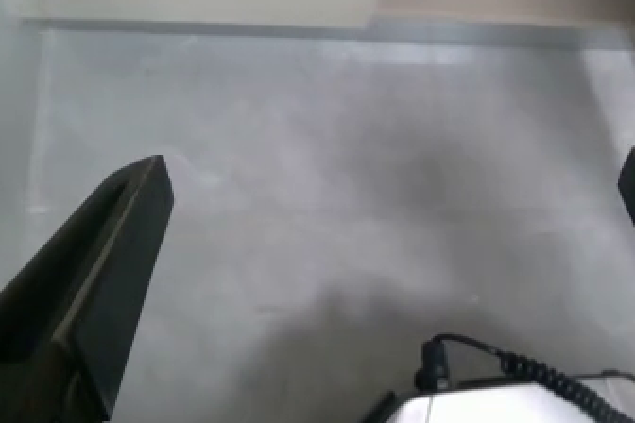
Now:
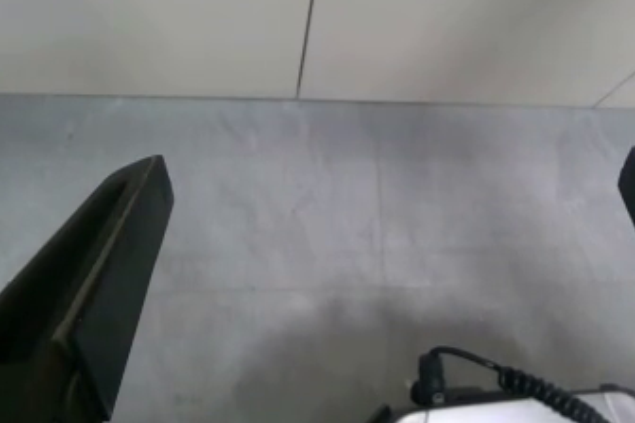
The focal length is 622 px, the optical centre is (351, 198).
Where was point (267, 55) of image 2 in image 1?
out of view
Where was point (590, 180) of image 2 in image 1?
[627, 122]
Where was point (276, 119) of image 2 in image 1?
[337, 60]
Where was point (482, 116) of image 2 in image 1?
[526, 61]
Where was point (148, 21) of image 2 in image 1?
out of view
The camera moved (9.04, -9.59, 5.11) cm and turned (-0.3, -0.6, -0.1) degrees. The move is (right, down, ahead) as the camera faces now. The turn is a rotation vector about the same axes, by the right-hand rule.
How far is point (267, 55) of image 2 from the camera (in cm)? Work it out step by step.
Same point in image 1: out of view, so can't triangulate
Estimated depth ≈ 62.5 cm
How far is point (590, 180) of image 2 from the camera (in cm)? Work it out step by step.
Same point in image 1: (627, 122)
Lens distortion: small
Without the rotation = (627, 122) rotated by (0.3, 0.6, 0.1) degrees = (635, 119)
Shift in y = 119 - 180 = -61 px
Pixels from centre = 119 - 198 = -79 px
Depth = (focal length × move down - pixels from centre × move ahead) / shift = (622 × (-9.59) - (-79) × 5.11) / (-61) = (-5964.98 - (-403.69)) / (-61) = -5561.29 / (-61) = 91.2 cm
